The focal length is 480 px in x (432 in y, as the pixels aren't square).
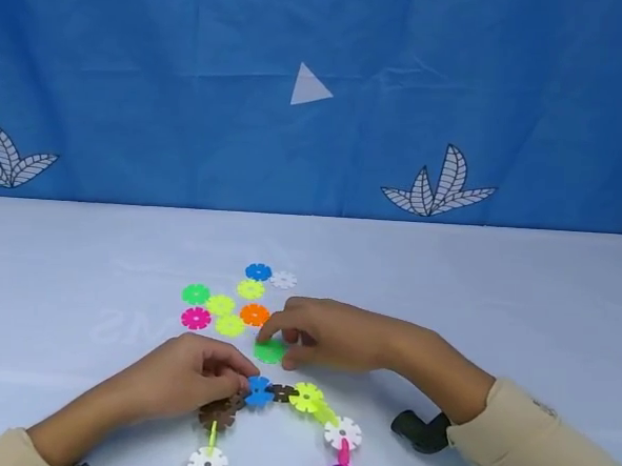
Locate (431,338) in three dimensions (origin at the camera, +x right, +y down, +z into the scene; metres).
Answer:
(0.099, 0.099, 0.426)

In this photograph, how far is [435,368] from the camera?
0.396m

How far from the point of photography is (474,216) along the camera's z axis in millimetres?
739

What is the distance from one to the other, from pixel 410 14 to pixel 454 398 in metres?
0.420

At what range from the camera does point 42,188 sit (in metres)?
0.633

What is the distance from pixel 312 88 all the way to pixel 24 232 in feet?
1.357

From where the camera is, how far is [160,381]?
379mm

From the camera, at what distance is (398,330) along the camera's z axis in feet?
1.402

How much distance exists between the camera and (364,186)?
26.81 inches

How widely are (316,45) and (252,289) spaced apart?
0.314 m

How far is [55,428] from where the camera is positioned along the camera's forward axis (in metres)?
0.328

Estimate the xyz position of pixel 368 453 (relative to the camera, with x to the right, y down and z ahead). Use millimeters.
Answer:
(49, 215, 434)

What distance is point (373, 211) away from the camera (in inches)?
28.19

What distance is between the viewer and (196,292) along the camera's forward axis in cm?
55.0

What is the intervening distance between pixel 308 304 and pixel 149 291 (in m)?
0.191

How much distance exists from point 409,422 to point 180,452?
203mm

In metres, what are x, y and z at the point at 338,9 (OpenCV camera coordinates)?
(0.027, -0.260, 0.525)
